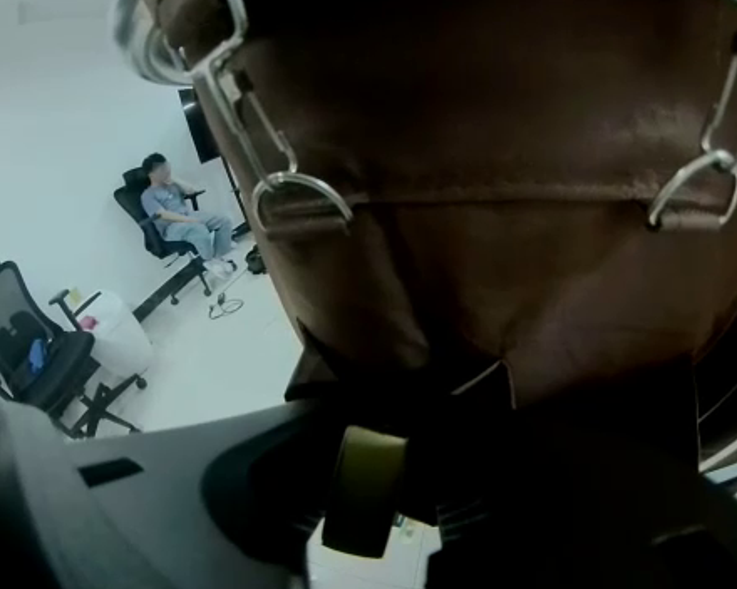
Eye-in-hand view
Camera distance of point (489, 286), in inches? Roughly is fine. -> 3
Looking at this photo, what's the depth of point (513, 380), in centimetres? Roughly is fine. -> 12
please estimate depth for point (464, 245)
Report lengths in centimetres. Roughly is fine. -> 7
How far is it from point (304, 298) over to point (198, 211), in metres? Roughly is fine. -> 2.58
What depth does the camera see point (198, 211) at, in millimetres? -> 2043
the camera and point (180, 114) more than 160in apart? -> no
